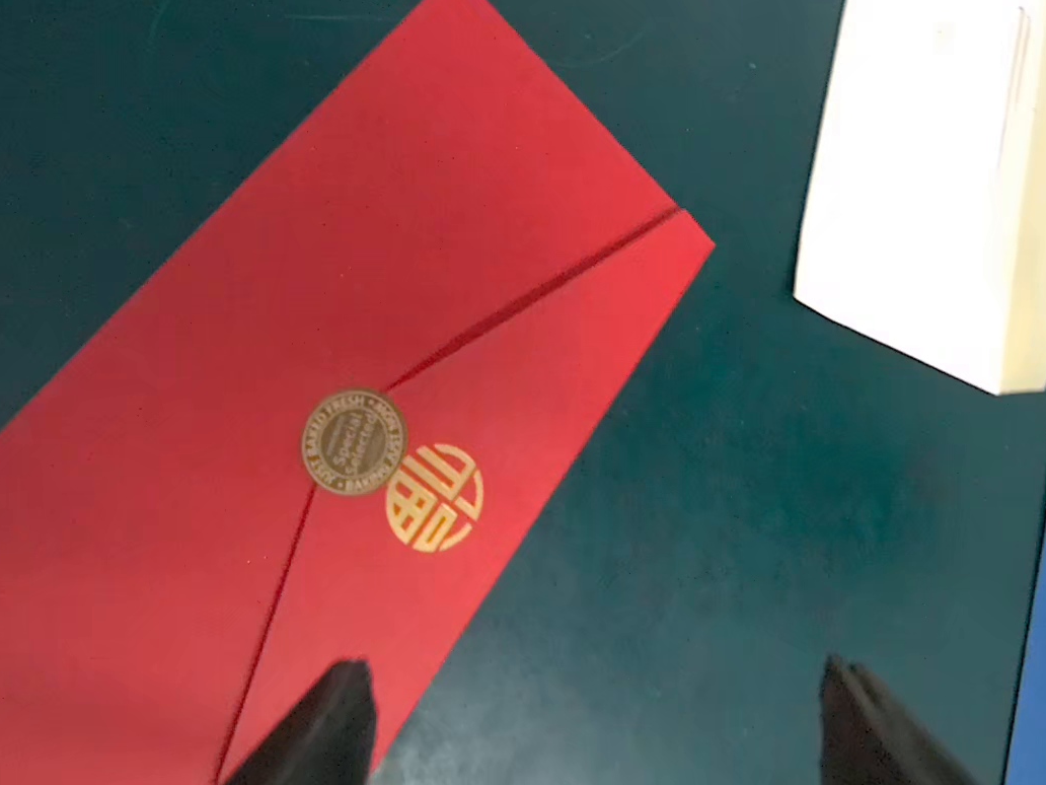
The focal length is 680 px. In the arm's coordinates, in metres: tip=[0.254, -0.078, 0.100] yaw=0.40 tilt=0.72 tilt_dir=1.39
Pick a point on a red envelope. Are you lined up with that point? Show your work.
Red envelope: pixel (109, 607)
Going straight down, the gripper lands at: (450, 564)
Offset right in the picture ≈ -0.074 m
Offset up in the picture ≈ -0.002 m
Picture right, in the arm's axes = (cos(yaw), sin(yaw)) = (cos(0.40), sin(0.40)) = (0.921, 0.389)
Picture up, in the arm's axes = (-sin(yaw), cos(yaw)) = (-0.389, 0.921)
Move = offset right · picture right + offset up · picture up = -0.074 · (0.921, 0.389) + (-0.002) · (-0.389, 0.921) = (-0.067, -0.031) m
Goal = tip + move = (0.254, -0.078) + (-0.067, -0.031) = (0.187, -0.109) m
Length of the move = √((-0.067)² + (-0.031)²) = 0.074 m
Lined up (within 0.02 m)? 0.074 ≥ 0.02, so no
